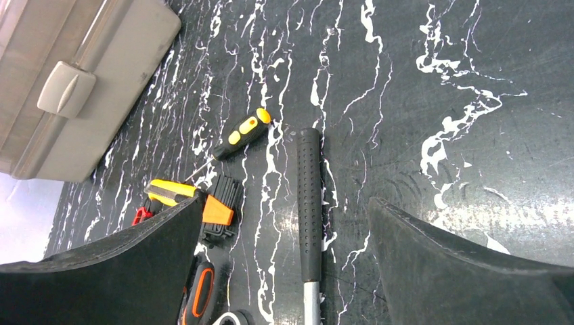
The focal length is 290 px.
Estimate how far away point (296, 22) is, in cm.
33.0
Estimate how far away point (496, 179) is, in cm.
17.4
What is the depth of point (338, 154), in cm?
24.9
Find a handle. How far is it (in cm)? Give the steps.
Position in the image: (309, 200)
Edges: (308, 128), (311, 281)
Size in pixels = √((311 - 308)² + (281 - 128)²) = 153 px
Actual size ≈ 12.5 cm
Distance from the camera = focal length × actual size / size in pixels = 290 × 12.5 / 153 = 23.7 cm
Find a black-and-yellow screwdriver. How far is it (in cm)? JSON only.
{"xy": [252, 125], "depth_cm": 29.6}
